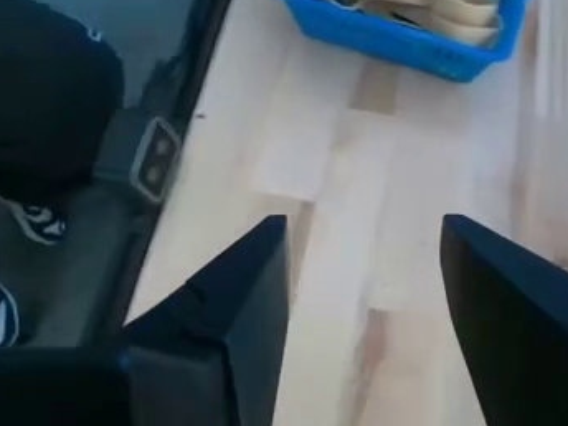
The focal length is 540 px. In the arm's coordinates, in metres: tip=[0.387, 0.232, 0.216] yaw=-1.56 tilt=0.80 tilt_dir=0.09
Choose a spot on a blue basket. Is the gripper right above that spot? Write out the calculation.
Blue basket: pixel (407, 45)
Going straight down, the gripper lands at: (372, 337)
Error right in the image ≈ 0.027 m
Error up in the image ≈ 0.174 m
Image right, in the arm's axes = (cos(yaw), sin(yaw)) = (cos(-1.56), sin(-1.56)) = (0.011, -1.000)
Image up, in the arm's axes = (-sin(yaw), cos(yaw)) = (1.000, 0.011)
Move = error right × image right + error up × image up = 0.027 × (0.011, -1.000) + 0.174 × (1.000, 0.011) = (0.174, -0.025) m
Target = tip + move = (0.387, 0.232) + (0.174, -0.025) = (0.561, 0.207) m
Distance to move = √(0.174² + (-0.025)²) = 0.176 m
Lined up (within 0.02 m)? 0.176 ≥ 0.02, so no
